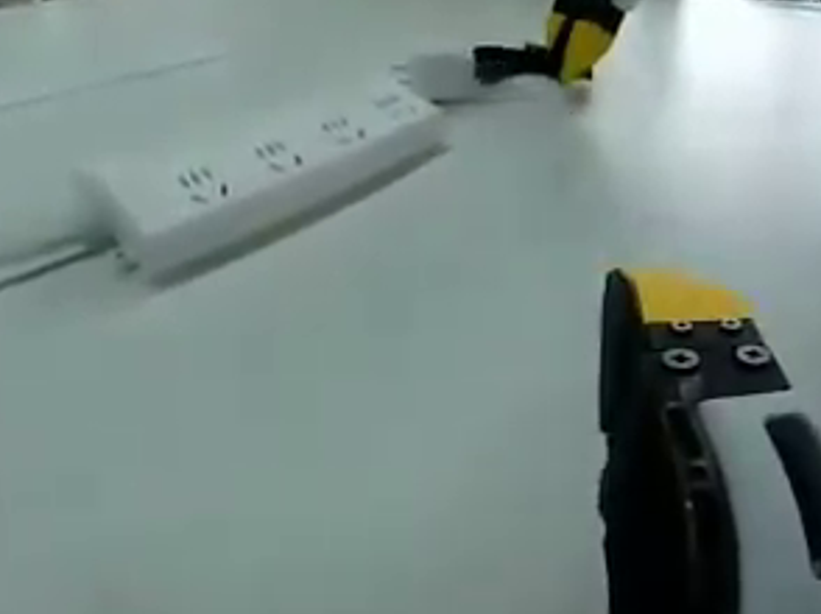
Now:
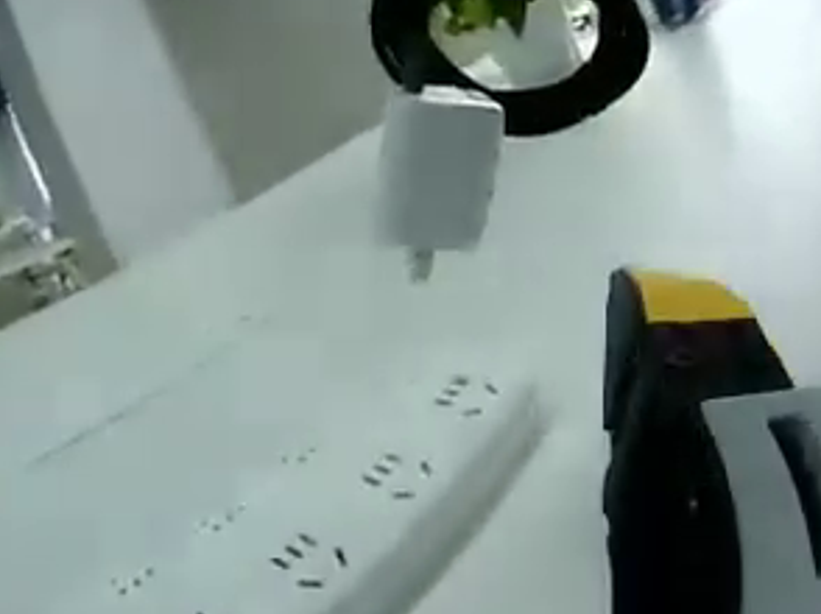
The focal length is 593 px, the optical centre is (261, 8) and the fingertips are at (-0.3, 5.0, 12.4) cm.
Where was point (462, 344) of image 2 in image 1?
[363, 99]
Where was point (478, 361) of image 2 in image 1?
[363, 114]
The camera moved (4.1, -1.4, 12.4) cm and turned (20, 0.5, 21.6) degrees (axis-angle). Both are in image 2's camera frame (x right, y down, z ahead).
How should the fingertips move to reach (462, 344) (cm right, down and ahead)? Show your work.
Match in image 1: (363, 99)
Lens distortion: too large to triangulate
Depth by eye ~ 27.5 cm
Right of the camera ~ 11.1 cm
Down from the camera ~ 18.5 cm
From the fingertips = (right, down, depth) - fingertips = (11.1, 18.5, 27.5) - (-0.3, 5.0, 12.4) = (11.4, 13.5, 15.1) cm
Would closing now pinch that exact spot? no
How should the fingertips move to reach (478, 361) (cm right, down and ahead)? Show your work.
Match in image 1: (363, 114)
Lens distortion: too large to triangulate
Depth by eye ~ 20.1 cm
Right of the camera ~ 9.0 cm
Down from the camera ~ 14.6 cm
From the fingertips = (right, down, depth) - fingertips = (9.0, 14.6, 20.1) - (-0.3, 5.0, 12.4) = (9.3, 9.6, 7.7) cm
Would closing now pinch that exact spot? no
